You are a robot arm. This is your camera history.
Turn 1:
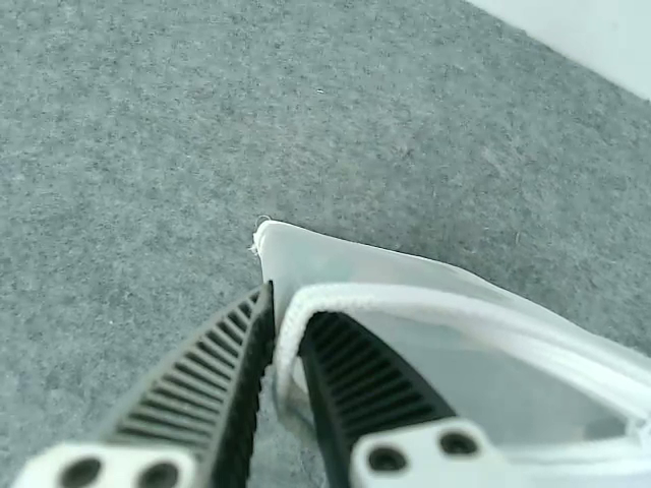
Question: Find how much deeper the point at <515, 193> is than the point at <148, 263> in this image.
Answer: 2.9 inches

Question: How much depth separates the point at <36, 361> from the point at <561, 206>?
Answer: 4.4 inches

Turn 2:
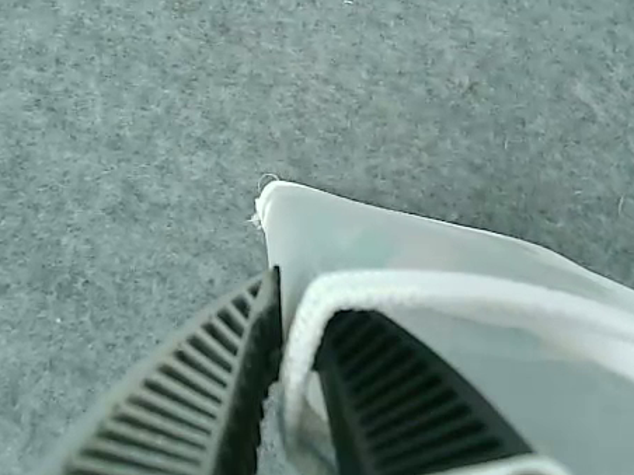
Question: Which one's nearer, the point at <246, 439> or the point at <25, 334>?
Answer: the point at <246, 439>

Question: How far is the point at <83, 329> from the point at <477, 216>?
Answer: 8.0 inches

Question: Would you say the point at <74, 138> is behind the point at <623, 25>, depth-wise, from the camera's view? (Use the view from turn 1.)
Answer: no

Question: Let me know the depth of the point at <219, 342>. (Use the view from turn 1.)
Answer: 4.3 inches

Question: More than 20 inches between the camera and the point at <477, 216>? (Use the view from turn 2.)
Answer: no

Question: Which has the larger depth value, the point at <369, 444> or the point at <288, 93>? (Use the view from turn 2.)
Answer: the point at <288, 93>

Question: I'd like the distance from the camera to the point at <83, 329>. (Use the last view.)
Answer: 11.6 inches

